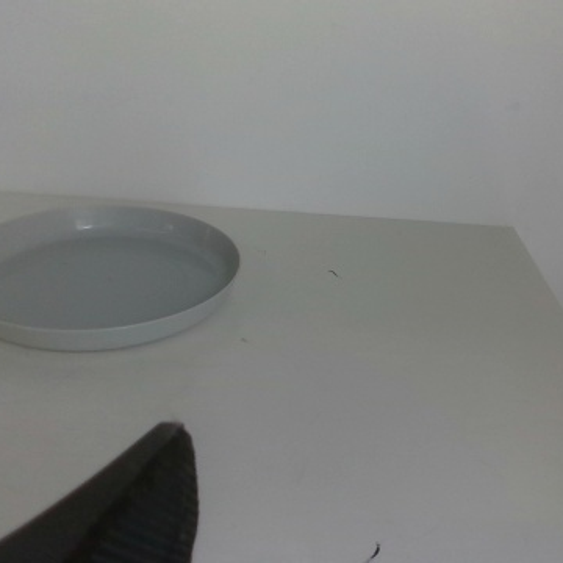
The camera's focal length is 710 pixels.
The gripper's remaining advance to be level with the grey bowl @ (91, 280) is thirty-six centimetres.
In the left-right direction, the grey bowl is displaced from the claw by nineteen centimetres left.
